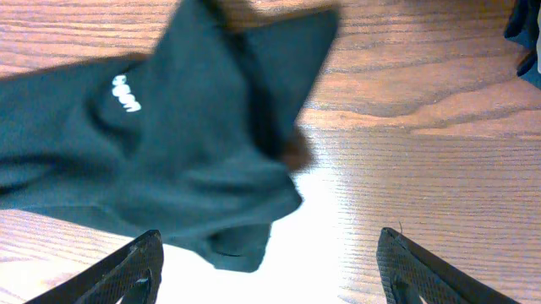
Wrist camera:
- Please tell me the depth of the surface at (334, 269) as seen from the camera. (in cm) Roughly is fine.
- Looks like 27 cm.
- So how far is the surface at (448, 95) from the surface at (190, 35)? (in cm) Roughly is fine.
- Straight line: 21 cm.
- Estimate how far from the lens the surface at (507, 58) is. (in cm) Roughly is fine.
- The surface at (507, 58) sits about 20 cm away.
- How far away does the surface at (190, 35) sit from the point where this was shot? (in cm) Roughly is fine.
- Around 23 cm.
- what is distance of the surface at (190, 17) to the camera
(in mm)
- About 224 mm.
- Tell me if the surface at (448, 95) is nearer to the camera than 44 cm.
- Yes.
